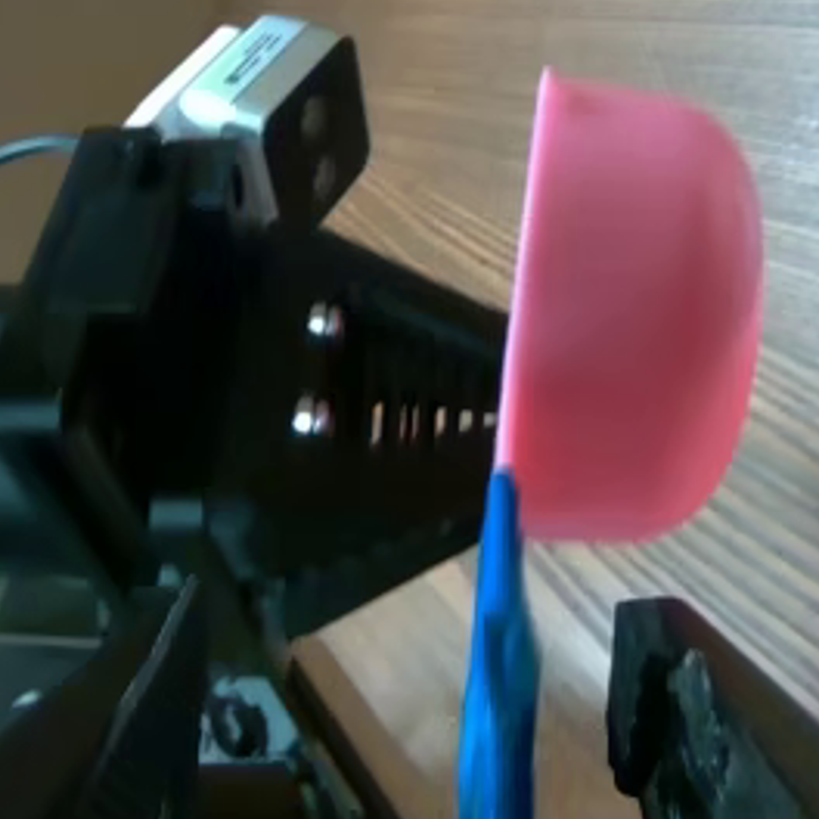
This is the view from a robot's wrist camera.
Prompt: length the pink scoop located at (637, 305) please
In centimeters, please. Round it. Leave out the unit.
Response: 6

